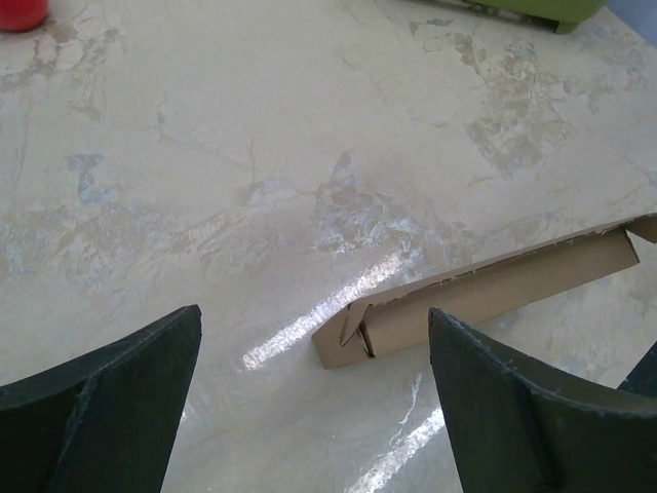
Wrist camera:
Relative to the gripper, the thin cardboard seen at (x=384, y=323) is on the right.
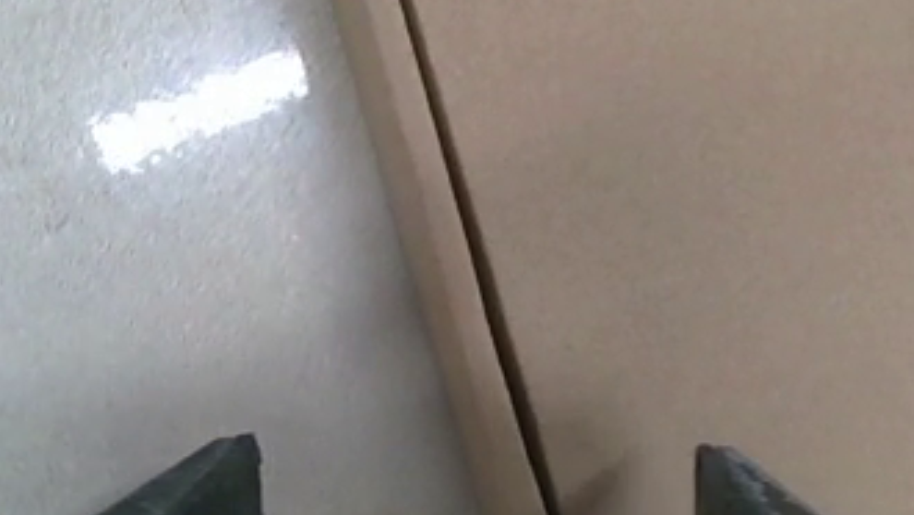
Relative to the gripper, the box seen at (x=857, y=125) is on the right.
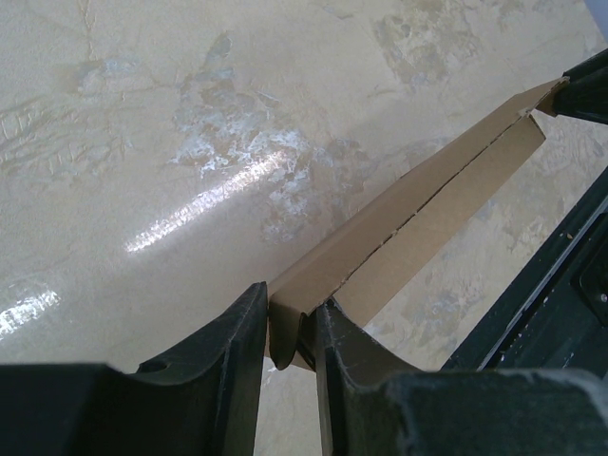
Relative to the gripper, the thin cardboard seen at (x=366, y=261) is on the right.
